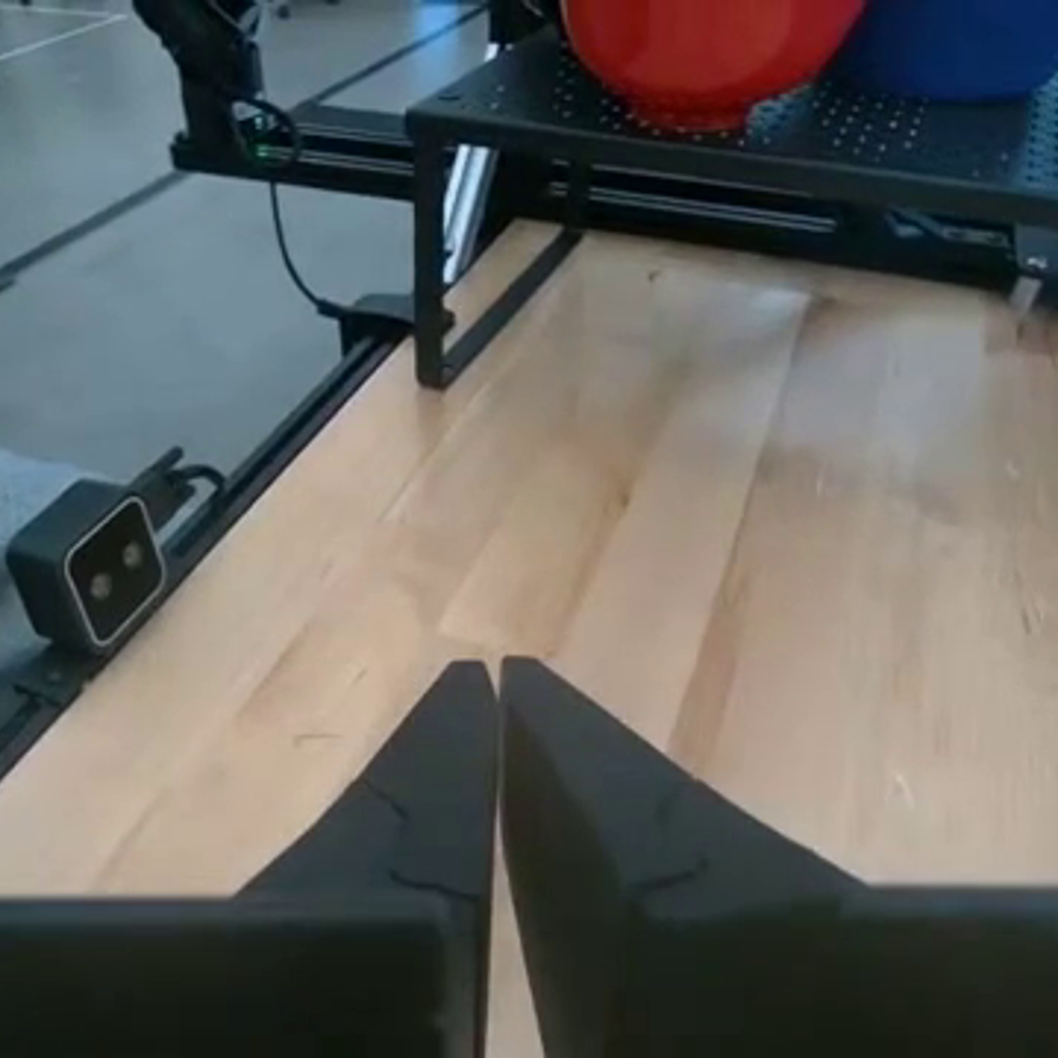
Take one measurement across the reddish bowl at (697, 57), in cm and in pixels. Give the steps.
Physical size ≈ 8.4 cm
Opposite edges: (586, 66), (821, 66)
Size in the image = 821 − 586 = 235 px
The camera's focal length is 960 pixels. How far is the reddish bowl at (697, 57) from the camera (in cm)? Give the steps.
Distance from the camera = focal length × physical size ÷ size in the image = 960 × 8.4 ÷ 235 = 34.3 cm
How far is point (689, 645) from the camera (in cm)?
35.0
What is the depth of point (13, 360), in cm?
224.1
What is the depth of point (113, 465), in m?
1.893
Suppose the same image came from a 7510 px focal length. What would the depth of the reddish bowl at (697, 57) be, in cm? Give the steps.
Distance from the camera = focal length × physical size ÷ size in the image = 7510 × 8.4 ÷ 235 = 268.4 cm
